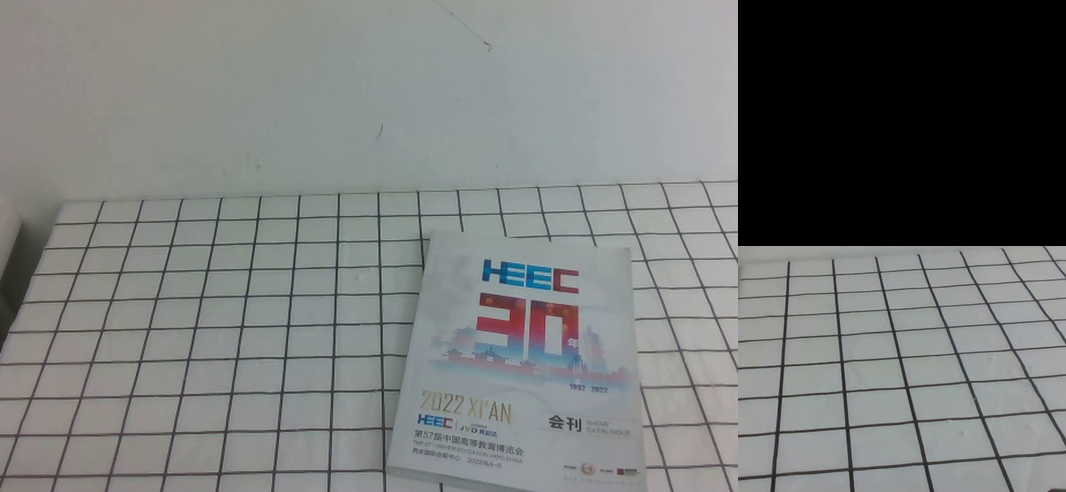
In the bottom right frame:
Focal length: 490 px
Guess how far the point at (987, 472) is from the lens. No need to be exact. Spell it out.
thirty-two centimetres

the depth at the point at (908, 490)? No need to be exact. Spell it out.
thirty-one centimetres

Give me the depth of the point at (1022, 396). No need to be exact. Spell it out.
thirty-nine centimetres

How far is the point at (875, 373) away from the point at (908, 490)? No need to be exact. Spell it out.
twelve centimetres

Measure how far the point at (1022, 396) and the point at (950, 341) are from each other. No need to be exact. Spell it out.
nine centimetres

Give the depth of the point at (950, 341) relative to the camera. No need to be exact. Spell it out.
forty-five centimetres

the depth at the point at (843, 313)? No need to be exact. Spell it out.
forty-eight centimetres

